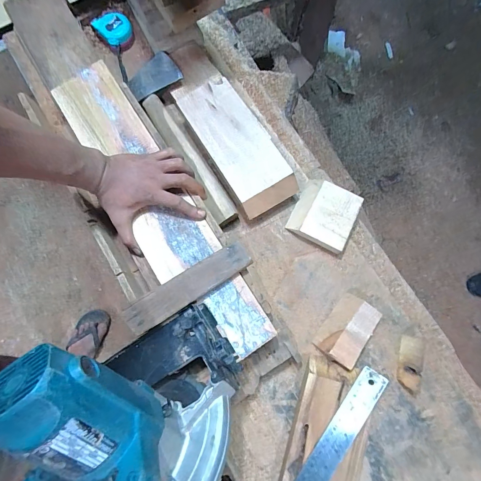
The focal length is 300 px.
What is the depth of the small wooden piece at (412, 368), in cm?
47.9
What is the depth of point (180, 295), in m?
0.417
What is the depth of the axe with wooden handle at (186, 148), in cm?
56.2
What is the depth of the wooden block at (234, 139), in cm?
55.6
